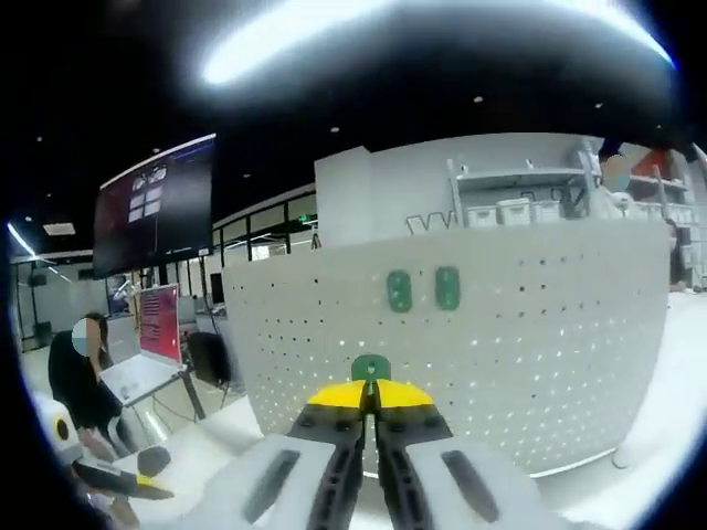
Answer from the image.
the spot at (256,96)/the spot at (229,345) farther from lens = spot at (229,345)
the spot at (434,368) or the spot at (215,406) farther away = spot at (215,406)
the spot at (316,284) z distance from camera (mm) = 283
